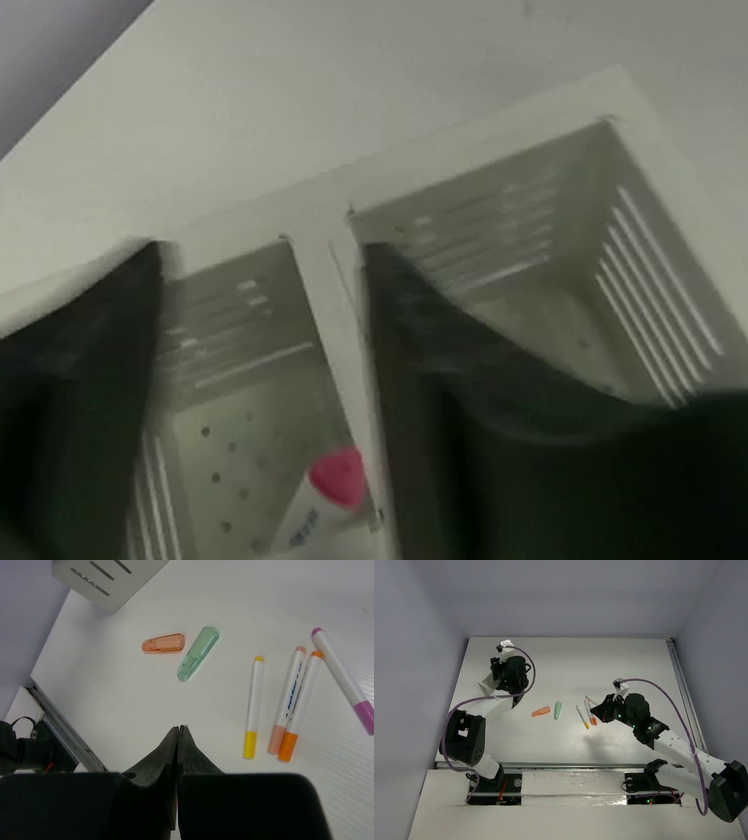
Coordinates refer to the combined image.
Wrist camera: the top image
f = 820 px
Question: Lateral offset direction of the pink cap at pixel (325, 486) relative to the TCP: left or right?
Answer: right

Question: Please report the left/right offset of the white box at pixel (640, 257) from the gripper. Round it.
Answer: 10 cm to the right

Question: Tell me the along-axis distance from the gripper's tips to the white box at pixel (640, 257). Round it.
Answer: 4 cm

